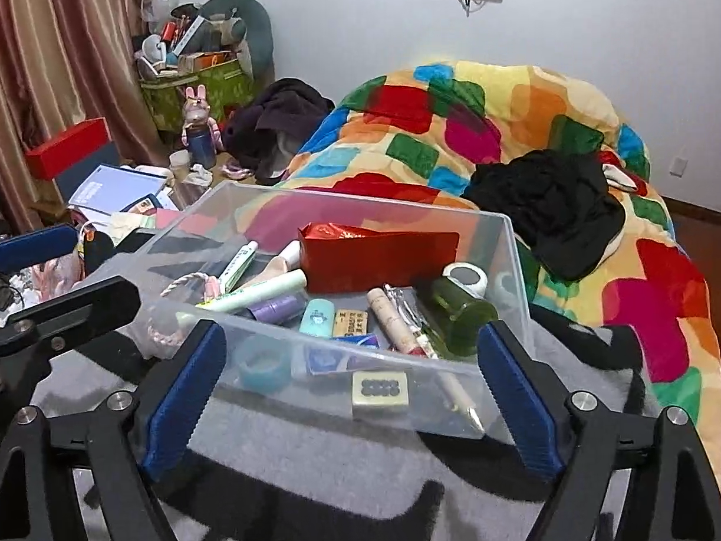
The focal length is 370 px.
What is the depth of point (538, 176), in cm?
60.8
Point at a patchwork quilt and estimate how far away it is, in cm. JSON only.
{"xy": [410, 136], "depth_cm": 74.0}
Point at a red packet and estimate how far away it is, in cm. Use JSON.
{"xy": [341, 258], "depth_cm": 27.6}
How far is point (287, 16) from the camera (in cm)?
163.6
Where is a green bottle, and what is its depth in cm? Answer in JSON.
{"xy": [452, 312], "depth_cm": 21.9}
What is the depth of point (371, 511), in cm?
15.0
